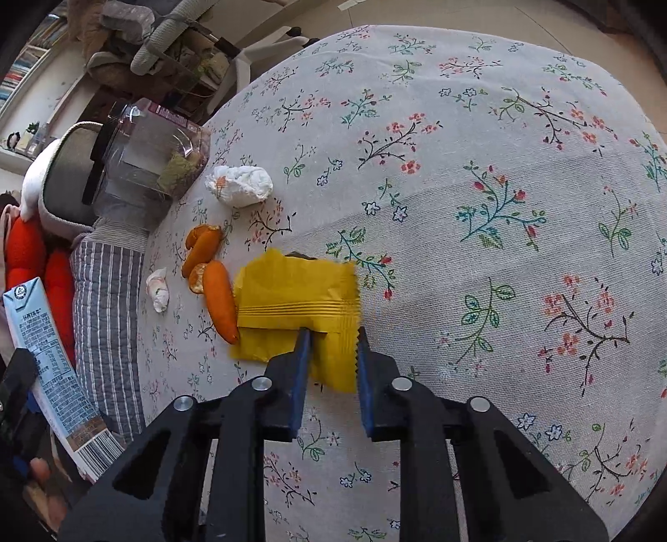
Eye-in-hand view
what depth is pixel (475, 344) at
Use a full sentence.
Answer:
From where the picture was taken, pixel (475, 344) is about 10.0 cm away.
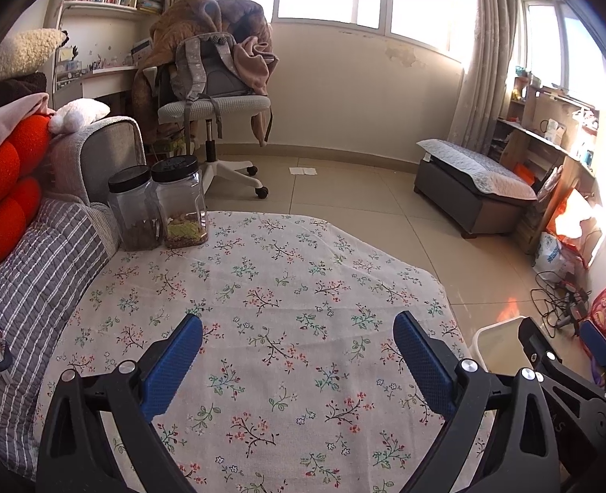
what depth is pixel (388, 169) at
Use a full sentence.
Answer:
From where the picture was taken, pixel (388, 169) is about 174.8 cm away.
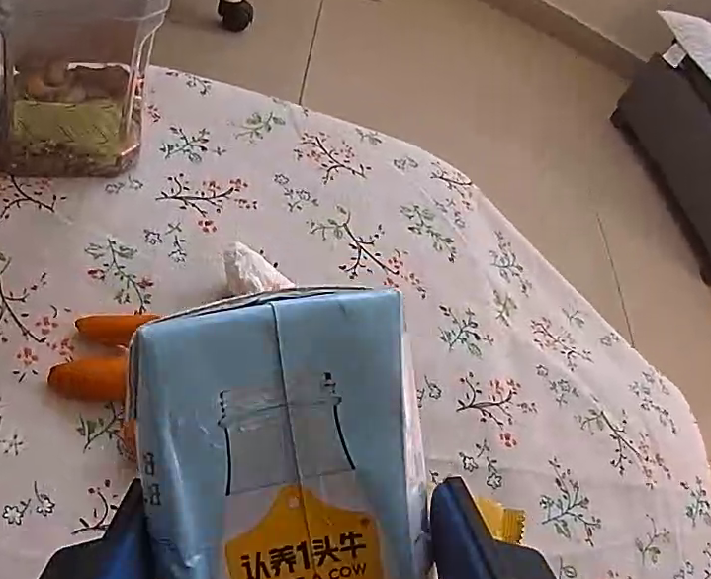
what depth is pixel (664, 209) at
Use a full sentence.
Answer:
From where the picture was taken, pixel (664, 209) is about 126.0 cm away.
